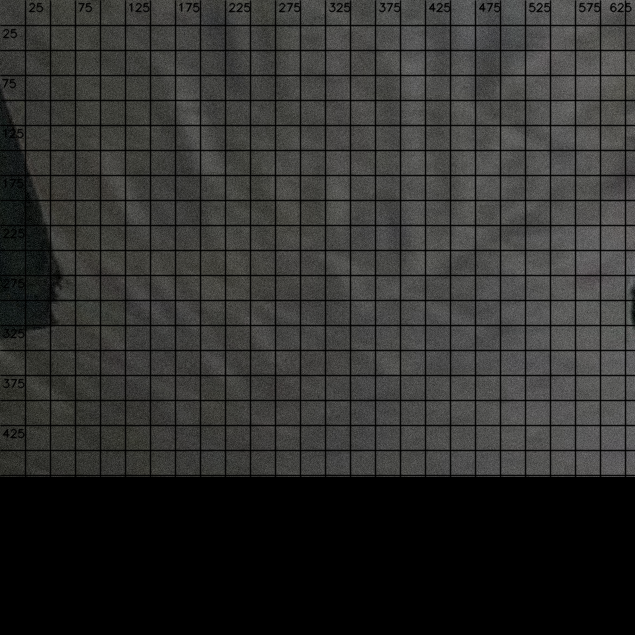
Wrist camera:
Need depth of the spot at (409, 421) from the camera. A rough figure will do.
I'd say 940 millimeters.

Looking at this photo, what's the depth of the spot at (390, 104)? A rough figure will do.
About 611 millimeters.

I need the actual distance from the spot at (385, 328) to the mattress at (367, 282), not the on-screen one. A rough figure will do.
~69 millimeters

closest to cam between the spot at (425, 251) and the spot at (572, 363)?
It's the spot at (425, 251).

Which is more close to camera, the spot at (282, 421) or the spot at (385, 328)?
The spot at (385, 328) is the nearer one.

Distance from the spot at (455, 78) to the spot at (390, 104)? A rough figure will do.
approx 49 millimeters

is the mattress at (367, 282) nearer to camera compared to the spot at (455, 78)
No.

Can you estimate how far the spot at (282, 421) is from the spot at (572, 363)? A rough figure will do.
It comes to 318 millimeters.

